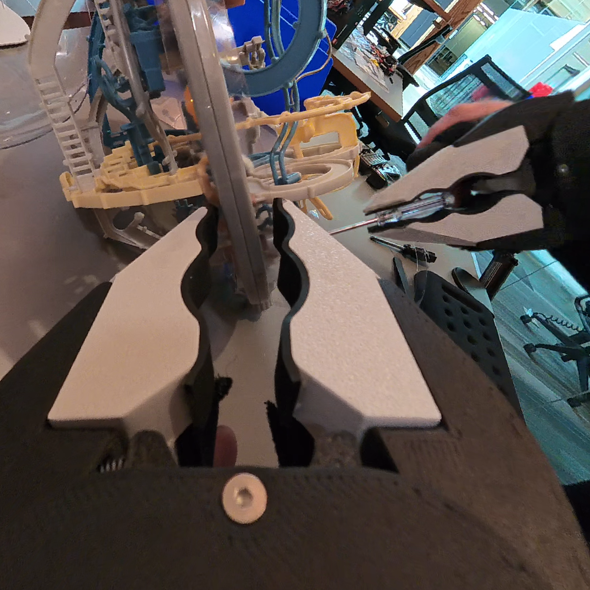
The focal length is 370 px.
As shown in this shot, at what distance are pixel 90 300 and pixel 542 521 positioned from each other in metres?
0.090

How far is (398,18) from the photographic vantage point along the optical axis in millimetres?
4355

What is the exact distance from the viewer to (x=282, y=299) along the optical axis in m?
0.283

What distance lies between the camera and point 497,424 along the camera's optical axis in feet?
0.232

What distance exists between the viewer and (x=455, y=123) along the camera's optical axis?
0.836 feet

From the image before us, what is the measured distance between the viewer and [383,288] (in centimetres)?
9.6

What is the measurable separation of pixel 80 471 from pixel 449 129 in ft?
0.927

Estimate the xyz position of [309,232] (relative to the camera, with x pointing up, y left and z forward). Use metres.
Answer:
(0.020, -0.004, 0.113)

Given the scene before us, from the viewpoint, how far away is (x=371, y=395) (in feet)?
0.236

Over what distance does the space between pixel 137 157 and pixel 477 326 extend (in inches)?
15.33

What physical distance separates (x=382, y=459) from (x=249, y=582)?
2.8 centimetres

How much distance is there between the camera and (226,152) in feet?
0.344

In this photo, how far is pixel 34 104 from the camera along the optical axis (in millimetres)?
218

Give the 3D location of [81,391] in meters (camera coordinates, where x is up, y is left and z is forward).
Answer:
(-0.017, 0.040, 0.066)

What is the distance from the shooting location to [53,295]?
172mm

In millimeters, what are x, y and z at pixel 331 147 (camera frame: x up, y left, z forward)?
(82, -19, 195)
